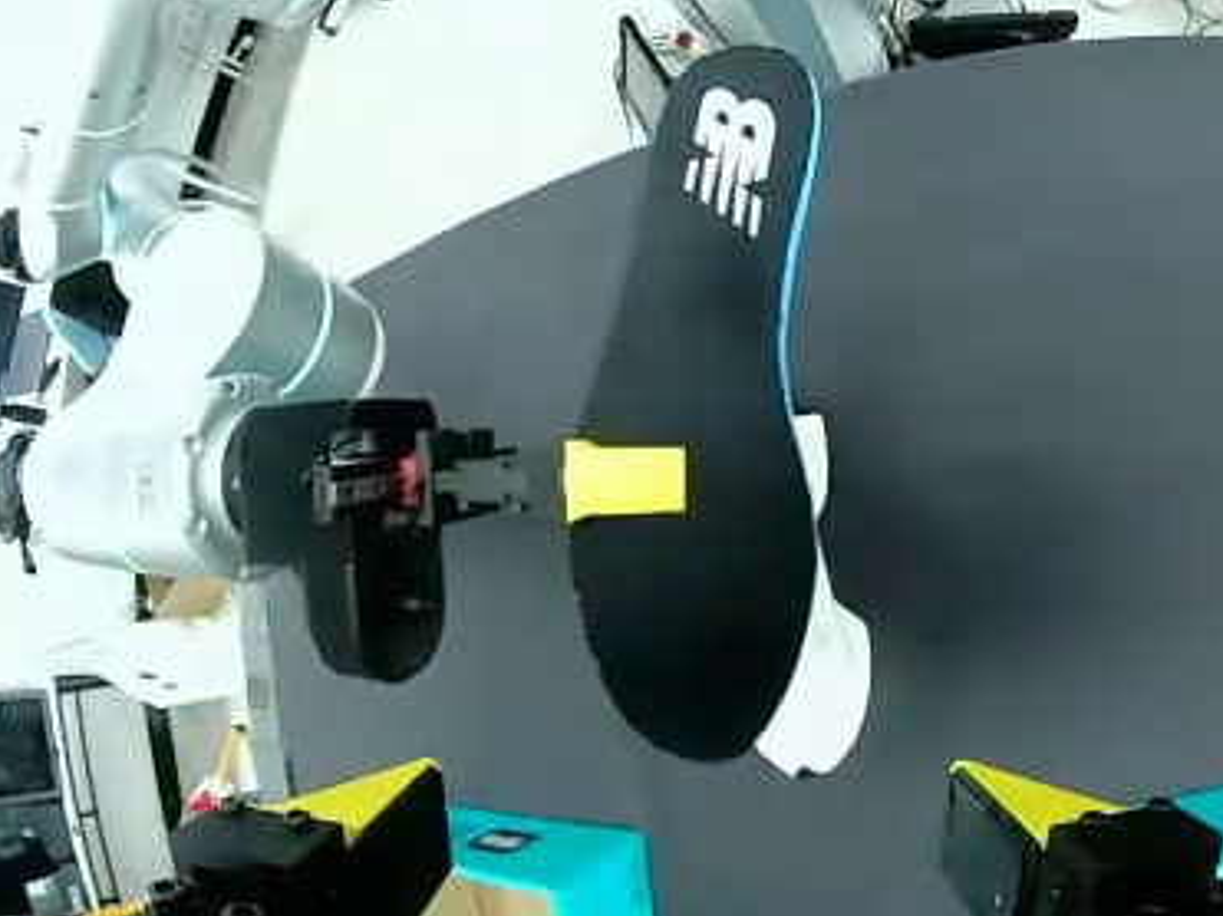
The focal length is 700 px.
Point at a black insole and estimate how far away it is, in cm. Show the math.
Pixel: (693, 601)
Edges: (586, 403), (788, 406)
Span in pixels = sqrt((788 - 586)^2 + (406 - 403)^2) = 202 px
Actual span ≈ 7.1 cm
Distance from the camera = focal length * actual span / span in pixels = 700 * 7.1 / 202 = 24.6 cm
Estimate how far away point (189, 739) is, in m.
2.276
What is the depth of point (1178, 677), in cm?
42.0
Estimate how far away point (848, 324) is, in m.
0.545
